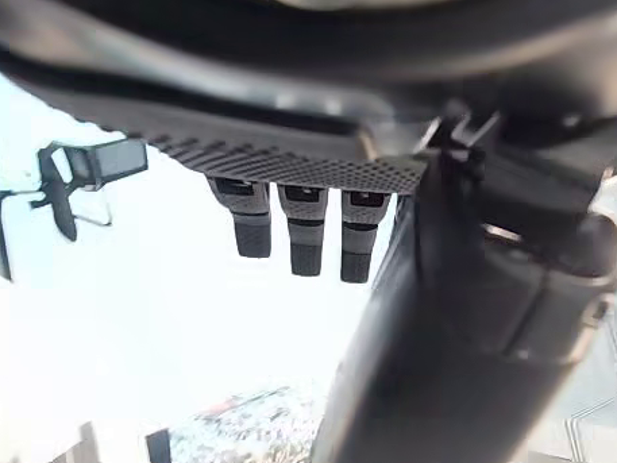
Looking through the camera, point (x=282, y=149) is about 3 inches away.
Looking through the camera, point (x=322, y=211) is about 6 inches away.
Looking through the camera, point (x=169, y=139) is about 3 inches away.
